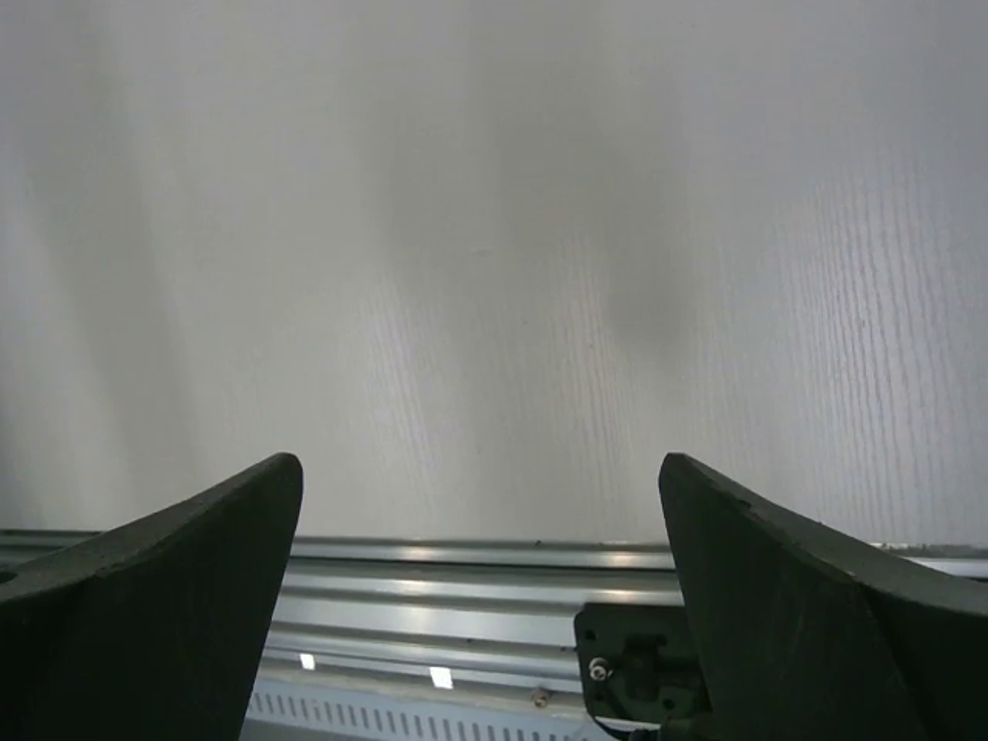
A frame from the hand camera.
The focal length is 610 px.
Which way would a fan aimed from the arm base mount at pixel (633, 666) at the rail at pixel (465, 573) push the air, left or right as seen by the camera?
Left.
To drag the rail at pixel (465, 573) away from the arm base mount at pixel (633, 666), should I pull it leftward in the picture?
Yes.
